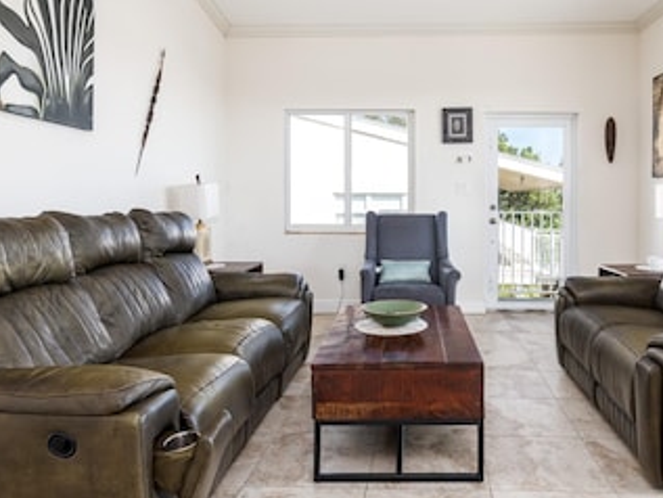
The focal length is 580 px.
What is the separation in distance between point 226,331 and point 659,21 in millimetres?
4436

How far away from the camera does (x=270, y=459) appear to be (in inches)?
103

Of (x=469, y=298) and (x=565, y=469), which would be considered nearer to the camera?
(x=565, y=469)

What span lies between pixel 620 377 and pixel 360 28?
4.16 metres

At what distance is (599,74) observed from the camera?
5128 mm

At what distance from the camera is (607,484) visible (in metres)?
2.20

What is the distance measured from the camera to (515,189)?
5.47m

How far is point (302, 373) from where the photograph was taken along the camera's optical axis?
12.7ft

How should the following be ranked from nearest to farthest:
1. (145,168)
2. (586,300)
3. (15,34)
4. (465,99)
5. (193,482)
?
(193,482)
(15,34)
(586,300)
(145,168)
(465,99)

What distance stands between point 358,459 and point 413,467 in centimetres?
25

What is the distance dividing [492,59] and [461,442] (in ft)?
12.8

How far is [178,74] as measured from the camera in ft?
15.4

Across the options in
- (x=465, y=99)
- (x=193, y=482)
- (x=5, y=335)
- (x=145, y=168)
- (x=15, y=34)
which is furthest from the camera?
(x=465, y=99)

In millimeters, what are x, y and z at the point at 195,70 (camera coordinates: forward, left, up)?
(5013, 1104, 1531)

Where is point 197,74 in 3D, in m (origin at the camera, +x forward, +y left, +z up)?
(5.06, 1.10, 1.51)

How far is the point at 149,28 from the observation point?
4.20 metres

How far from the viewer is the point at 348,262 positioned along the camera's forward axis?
18.8 feet

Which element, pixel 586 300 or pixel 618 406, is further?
pixel 586 300

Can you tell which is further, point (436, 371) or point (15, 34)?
point (15, 34)

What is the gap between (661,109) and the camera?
4.49 metres

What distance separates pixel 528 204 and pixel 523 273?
695 mm

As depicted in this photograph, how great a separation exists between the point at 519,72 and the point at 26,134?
4129 mm

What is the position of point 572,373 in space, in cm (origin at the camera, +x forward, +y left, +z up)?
(336, -147, -75)
